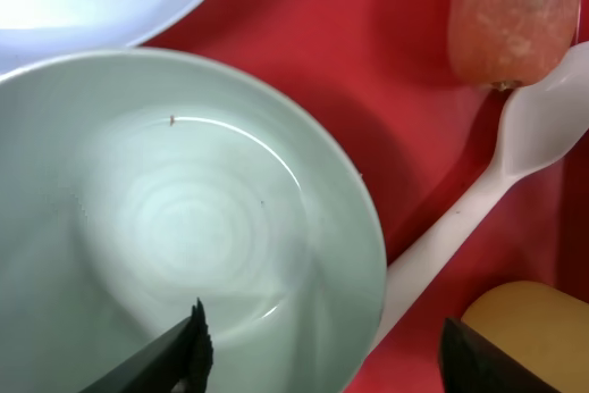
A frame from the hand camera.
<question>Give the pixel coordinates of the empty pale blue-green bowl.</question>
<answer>(166,227)</answer>
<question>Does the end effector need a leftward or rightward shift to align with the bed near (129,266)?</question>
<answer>No bed in view.</answer>
